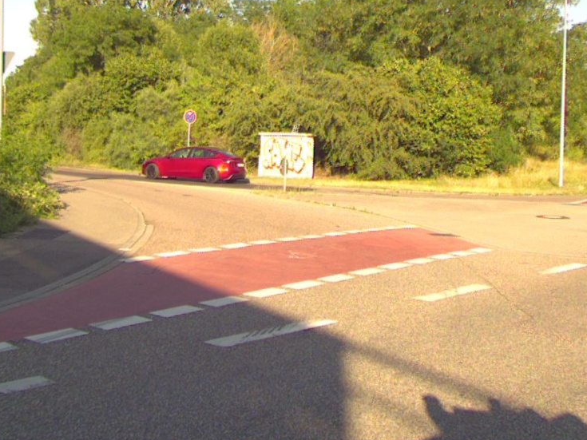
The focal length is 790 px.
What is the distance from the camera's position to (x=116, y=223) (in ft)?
46.7

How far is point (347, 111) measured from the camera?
36558 millimetres

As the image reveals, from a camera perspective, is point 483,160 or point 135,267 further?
point 483,160

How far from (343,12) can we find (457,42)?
10.4 metres

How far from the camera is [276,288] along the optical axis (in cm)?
888

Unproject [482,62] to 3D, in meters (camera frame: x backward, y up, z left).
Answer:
(-44.14, 8.33, -10.27)

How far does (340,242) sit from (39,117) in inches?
1571

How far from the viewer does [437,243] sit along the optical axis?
13.3 meters

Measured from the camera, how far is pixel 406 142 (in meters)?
36.9

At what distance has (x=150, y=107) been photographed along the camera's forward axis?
4266cm

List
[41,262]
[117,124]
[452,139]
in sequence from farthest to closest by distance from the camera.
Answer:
[117,124] > [452,139] > [41,262]

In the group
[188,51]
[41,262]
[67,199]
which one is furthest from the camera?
[188,51]

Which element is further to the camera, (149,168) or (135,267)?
(149,168)

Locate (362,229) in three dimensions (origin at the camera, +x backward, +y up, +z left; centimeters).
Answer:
(-1518, -15, -127)

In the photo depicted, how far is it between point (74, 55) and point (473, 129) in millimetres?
26591

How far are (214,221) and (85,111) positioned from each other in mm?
31634

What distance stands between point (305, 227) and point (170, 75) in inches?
1264

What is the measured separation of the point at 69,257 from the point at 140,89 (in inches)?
1360

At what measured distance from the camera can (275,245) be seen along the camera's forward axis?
40.8ft

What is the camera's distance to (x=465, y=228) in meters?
16.1

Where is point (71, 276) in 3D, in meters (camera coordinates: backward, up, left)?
(-9.21, -0.64, 2.62)

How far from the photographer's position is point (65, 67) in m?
50.2
